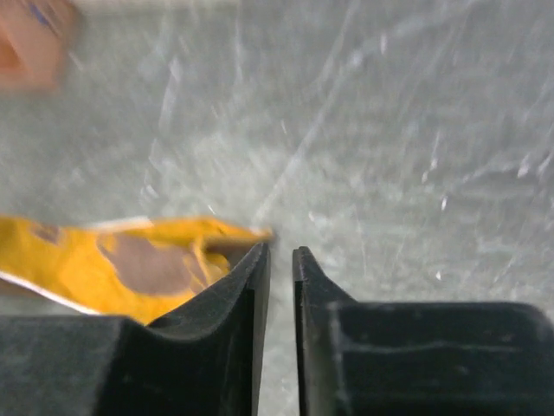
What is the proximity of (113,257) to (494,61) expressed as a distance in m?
0.460

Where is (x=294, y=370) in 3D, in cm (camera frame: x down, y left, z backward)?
(15.7, -1.7, -36.2)

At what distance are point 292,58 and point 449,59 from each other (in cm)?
17.5

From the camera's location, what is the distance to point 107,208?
48.6 cm

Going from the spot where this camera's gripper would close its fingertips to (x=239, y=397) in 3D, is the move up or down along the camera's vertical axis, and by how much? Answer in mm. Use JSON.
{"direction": "down", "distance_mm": 23}

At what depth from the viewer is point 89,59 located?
22.07 inches

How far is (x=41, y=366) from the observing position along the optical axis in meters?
0.032

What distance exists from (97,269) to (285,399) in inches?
10.16

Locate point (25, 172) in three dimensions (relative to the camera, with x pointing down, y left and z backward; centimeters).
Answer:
(-5.2, 36.0, -55.2)

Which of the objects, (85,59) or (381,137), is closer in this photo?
(381,137)

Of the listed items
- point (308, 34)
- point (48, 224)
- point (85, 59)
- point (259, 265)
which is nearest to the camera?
point (259, 265)

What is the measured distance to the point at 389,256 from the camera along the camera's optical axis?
35.5 centimetres

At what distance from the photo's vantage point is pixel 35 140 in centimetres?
56.0

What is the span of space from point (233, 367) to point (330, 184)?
12.91 inches

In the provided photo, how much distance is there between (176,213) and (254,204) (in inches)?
3.95

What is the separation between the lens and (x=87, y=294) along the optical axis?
0.444 meters

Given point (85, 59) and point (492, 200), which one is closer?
point (492, 200)

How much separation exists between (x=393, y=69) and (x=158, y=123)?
0.294 m

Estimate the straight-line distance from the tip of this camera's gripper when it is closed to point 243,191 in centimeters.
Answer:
28.0

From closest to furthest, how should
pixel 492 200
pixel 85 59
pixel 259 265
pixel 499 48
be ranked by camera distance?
pixel 259 265 → pixel 492 200 → pixel 499 48 → pixel 85 59

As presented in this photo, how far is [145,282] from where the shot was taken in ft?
1.385

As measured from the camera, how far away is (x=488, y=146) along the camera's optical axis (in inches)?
13.63

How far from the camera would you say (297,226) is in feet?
1.290

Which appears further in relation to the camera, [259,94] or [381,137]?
[259,94]

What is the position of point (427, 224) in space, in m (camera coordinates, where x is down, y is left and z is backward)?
(0.015, -0.143, -0.350)

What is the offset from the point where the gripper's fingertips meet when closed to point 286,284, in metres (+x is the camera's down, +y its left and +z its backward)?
(0.060, -0.009, -0.234)

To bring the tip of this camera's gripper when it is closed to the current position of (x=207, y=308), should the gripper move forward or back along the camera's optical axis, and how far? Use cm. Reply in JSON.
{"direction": "back", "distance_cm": 6.5}
